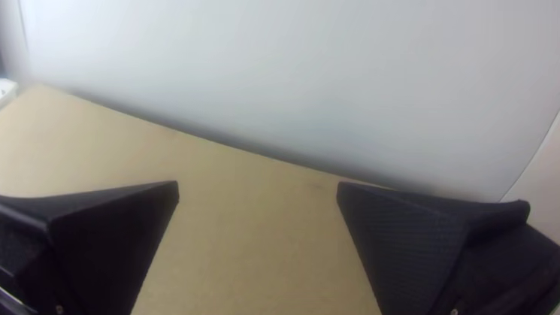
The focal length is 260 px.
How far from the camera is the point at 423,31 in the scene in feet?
1.198

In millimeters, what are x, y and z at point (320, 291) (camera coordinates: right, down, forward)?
(57, 183, 314)

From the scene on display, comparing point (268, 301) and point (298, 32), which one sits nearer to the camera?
point (268, 301)

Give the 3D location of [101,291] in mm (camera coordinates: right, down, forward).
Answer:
(-47, 39, 52)

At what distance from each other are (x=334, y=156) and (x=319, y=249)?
284mm

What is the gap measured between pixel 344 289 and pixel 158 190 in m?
0.320

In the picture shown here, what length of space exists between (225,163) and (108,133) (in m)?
0.265

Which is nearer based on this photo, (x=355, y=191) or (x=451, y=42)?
(x=355, y=191)

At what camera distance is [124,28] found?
19.19 inches

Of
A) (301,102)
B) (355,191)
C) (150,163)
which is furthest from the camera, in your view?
(301,102)

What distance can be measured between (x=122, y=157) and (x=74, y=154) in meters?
0.115

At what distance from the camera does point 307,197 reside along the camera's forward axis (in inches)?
16.89

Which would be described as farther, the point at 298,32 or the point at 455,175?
the point at 455,175

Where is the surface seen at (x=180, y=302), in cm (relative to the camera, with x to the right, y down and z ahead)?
(-11.8, 18.8, 27.2)

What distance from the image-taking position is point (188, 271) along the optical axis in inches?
12.01

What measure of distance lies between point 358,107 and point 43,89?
880 millimetres

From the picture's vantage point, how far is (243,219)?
1.253 ft

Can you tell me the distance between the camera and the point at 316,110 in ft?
1.738

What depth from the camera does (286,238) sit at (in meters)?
0.369

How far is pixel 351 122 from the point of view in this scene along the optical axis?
0.531 meters

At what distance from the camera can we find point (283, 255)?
0.348 m

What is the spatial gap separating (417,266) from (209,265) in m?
0.312

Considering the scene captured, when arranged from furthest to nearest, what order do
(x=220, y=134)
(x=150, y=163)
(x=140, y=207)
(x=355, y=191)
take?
(x=220, y=134), (x=150, y=163), (x=355, y=191), (x=140, y=207)
